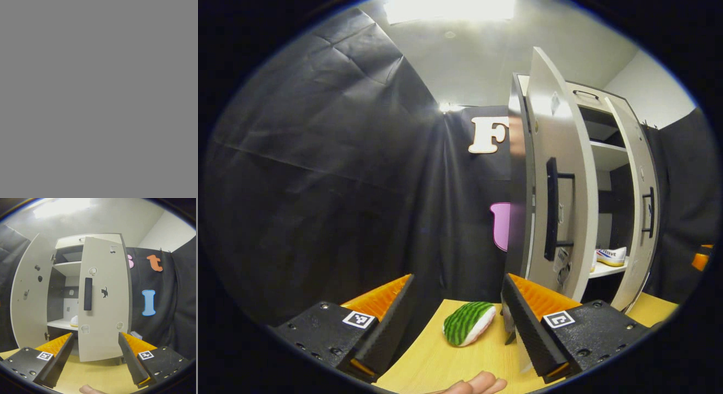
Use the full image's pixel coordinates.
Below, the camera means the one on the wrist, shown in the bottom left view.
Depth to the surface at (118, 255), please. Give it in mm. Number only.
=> 439
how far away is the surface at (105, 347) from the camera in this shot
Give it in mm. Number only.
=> 348
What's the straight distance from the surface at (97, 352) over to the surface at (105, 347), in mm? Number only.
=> 44
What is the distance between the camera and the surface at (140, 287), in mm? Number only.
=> 863
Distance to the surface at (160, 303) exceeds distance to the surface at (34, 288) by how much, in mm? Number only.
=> 426
